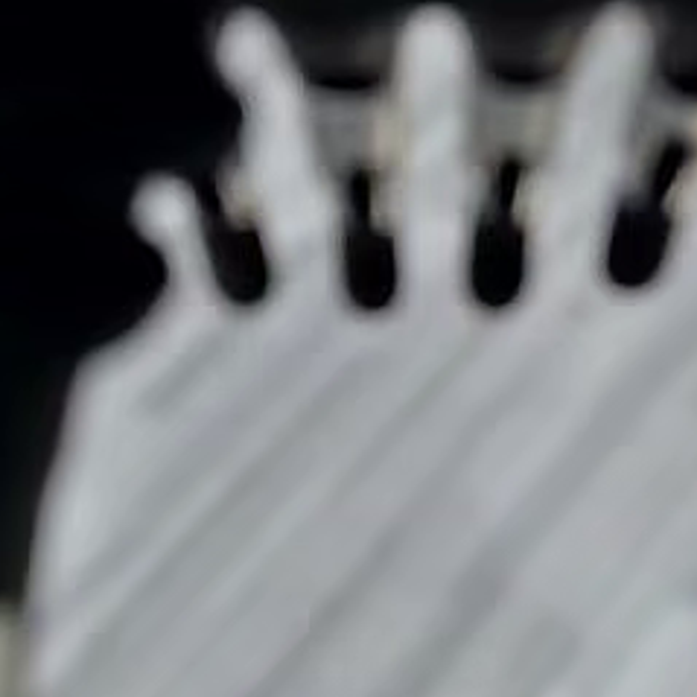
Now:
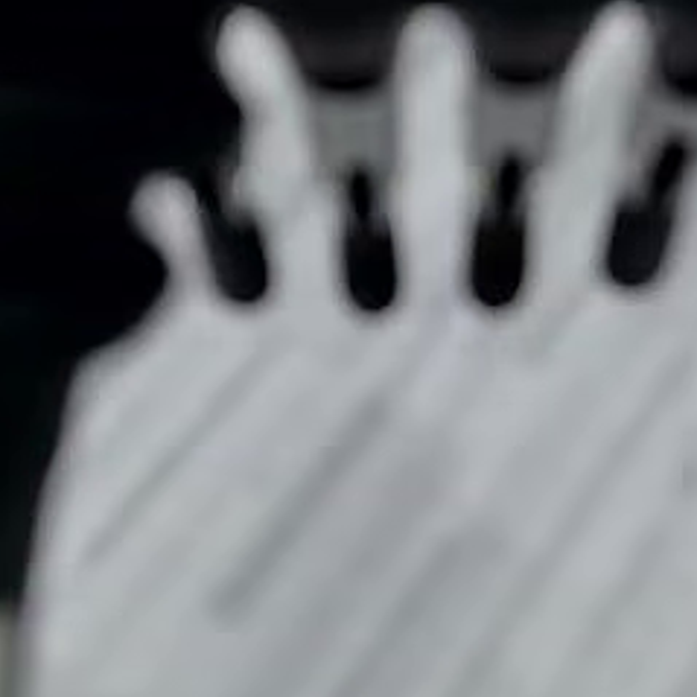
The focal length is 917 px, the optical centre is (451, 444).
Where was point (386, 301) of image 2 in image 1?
on the gripper
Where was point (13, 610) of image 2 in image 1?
on the gripper
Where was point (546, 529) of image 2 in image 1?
[451, 340]
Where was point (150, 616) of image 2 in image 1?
[102, 396]
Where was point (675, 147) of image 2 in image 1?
on the gripper
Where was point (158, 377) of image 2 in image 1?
hidden
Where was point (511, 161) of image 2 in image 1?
on the gripper
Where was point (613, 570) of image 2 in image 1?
[504, 375]
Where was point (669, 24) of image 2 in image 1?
on the gripper
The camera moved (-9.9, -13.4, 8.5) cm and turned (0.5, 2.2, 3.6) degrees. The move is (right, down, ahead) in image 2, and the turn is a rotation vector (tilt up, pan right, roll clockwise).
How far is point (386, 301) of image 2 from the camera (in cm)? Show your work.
Same point in image 1: it moves with the camera, so can't triangulate
Depth by eye ≈ 17.1 cm
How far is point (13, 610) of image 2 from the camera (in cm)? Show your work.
Same point in image 1: it moves with the camera, so can't triangulate
Depth by eye ≈ 13.3 cm
